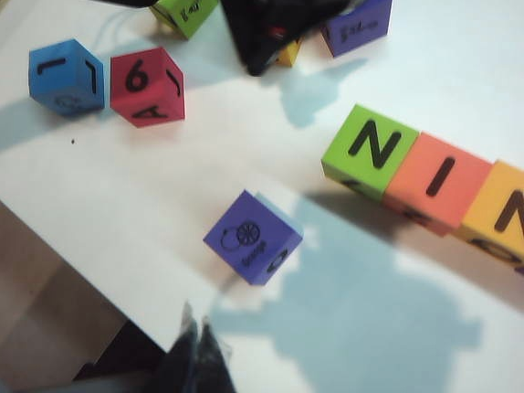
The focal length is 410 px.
Q1. how far is the purple cube at 253,238 in front of gripper along the direction its pointing
Round it.
A1. 18 cm.

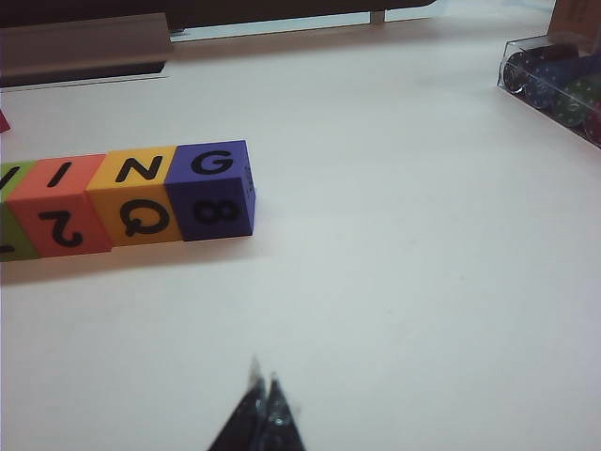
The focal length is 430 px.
Q2. how far is the green block at 15,244 in front of gripper along the direction its pointing
Round it.
A2. 19 cm.

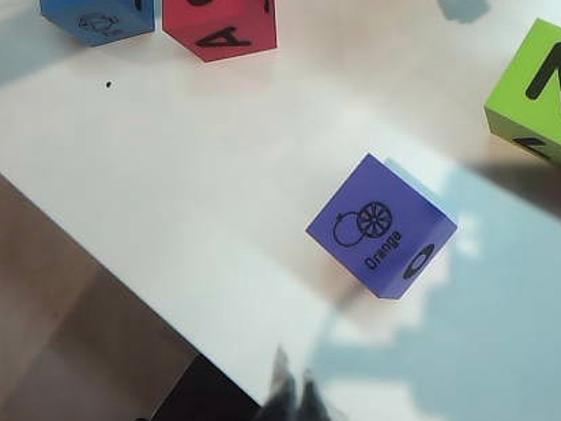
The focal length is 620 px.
Q3. how far is the green block at 552,98 in front of gripper along the direction its pointing
Round it.
A3. 21 cm.

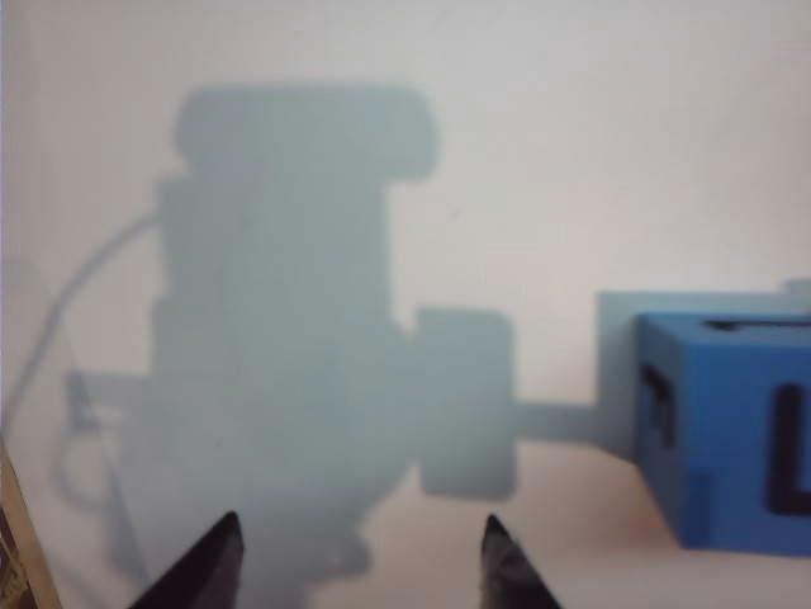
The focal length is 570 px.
Q4. how far is the blue block at 725,379 in front of gripper along the direction its pointing
Round it.
A4. 4 cm.

